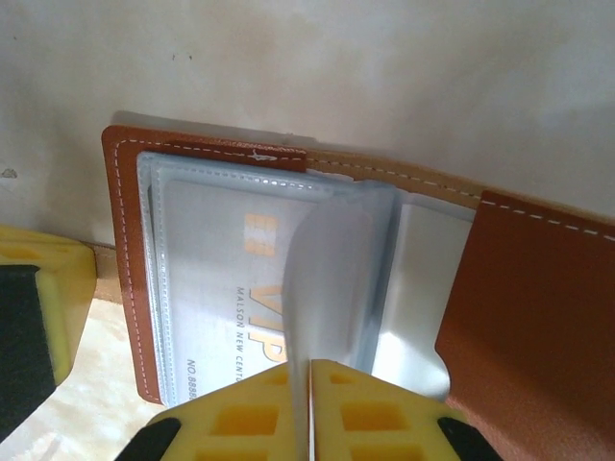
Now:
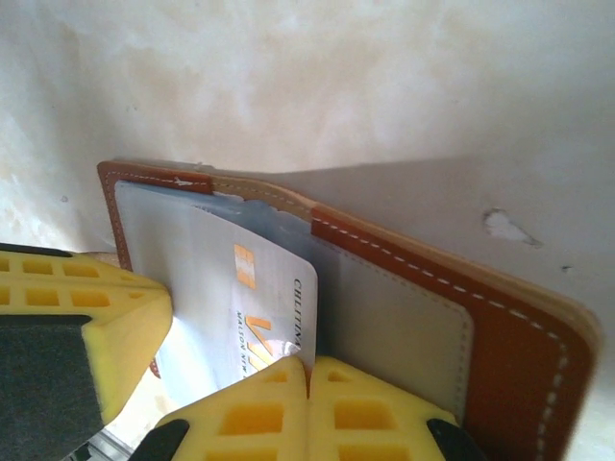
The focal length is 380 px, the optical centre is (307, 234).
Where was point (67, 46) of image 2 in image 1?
out of view
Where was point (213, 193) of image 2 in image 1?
[307, 171]
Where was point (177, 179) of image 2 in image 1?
[253, 152]
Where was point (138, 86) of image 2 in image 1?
[204, 29]
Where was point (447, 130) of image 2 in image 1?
out of view
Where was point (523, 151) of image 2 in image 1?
out of view
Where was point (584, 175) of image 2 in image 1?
out of view
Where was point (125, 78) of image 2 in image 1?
[182, 14]
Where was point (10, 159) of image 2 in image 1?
out of view
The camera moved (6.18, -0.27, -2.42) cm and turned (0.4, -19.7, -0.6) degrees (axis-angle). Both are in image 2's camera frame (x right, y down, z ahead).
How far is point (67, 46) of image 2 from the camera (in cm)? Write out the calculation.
Same point in image 1: out of view, so can't triangulate
Depth ≈ 13.1 cm
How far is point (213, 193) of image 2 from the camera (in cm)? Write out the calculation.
Same point in image 1: (307, 171)
Lens distortion: small
With the camera's turn undone = (307, 171) rotated by (-0.4, 19.7, 0.6) degrees = (444, 171)
Shift in x = 444 - 213 = 231 px
Pixels from centre = 444 - 307 = 137 px
Depth = (focal length * move right - pixels from centre * move ahead) / shift = (380 * 6.18 - 137 * (-2.42)) / 231 = (2348.4 - (-331.54)) / 231 = 2679.94 / 231 = 11.6 cm
